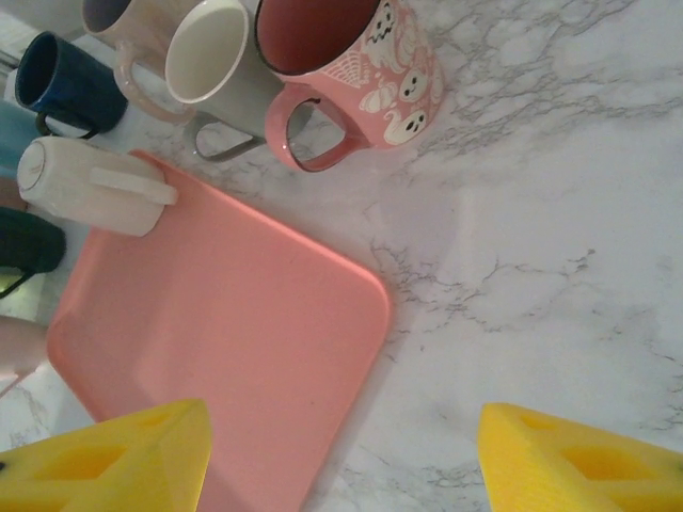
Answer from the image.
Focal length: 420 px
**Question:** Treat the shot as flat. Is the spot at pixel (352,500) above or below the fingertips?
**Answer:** Below

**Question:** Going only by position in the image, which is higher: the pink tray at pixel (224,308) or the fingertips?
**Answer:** The pink tray at pixel (224,308)

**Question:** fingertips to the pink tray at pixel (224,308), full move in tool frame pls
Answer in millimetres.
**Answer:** 109 to the left / 127 down / 255 forward

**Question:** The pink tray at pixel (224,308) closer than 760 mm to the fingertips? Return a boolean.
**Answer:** True

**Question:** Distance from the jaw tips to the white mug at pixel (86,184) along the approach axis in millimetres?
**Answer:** 294

